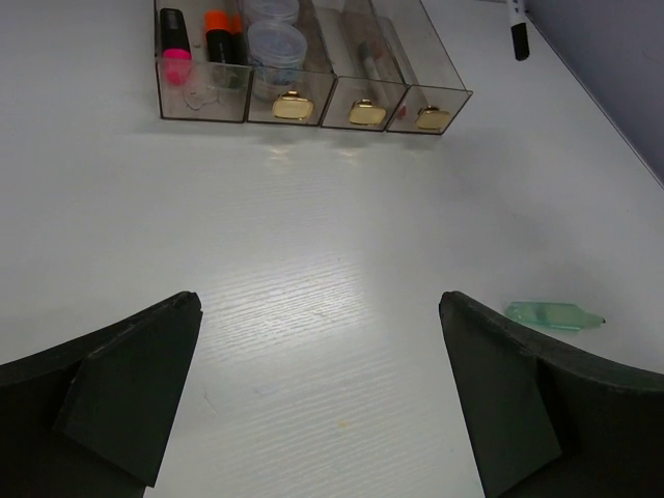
Along the camera's viewing axis, the spot at pixel <563, 198> is 0.502 m out.
Of the spot at pixel <563, 49> and the spot at pixel <213, 105>, the more distant from the viewpoint is the spot at pixel <563, 49>.
Along the camera's viewing axis, the spot at pixel <569, 459> is 0.070 m out.
The distance from the camera to the spot at pixel <302, 469> is 0.272 m.
